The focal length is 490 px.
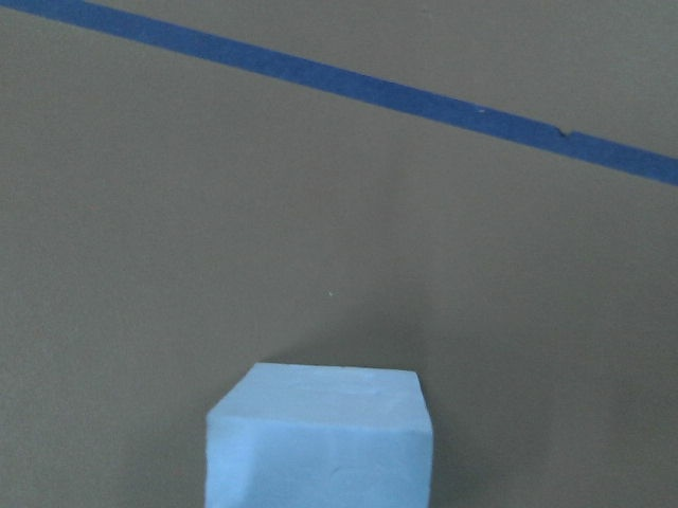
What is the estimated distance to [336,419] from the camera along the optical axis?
0.432 ft

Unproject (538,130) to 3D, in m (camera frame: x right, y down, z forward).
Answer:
(0.077, -0.048, 0.189)

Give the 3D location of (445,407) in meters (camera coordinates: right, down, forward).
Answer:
(0.042, 0.060, 0.193)

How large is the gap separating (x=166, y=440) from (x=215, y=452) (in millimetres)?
79

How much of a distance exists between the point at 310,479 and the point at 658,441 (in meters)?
0.15

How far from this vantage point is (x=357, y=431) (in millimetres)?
127

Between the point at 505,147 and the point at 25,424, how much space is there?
0.22 m

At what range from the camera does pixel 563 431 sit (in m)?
0.19

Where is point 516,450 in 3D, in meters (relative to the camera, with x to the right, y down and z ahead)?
(0.069, 0.076, 0.192)

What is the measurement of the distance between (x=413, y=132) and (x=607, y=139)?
7.4 cm

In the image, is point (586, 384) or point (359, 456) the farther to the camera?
point (586, 384)

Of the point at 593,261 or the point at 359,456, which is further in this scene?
the point at 593,261

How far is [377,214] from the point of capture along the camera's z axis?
0.19 meters

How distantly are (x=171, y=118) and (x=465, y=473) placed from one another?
0.18 metres

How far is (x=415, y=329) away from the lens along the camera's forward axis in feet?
0.63

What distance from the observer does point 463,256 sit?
19.1cm

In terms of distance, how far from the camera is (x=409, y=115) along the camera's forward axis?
0.19 metres

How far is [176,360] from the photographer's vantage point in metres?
0.20

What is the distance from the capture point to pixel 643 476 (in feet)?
0.63

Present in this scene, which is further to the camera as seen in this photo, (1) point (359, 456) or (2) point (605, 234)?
(2) point (605, 234)

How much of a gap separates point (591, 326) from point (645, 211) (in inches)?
1.92
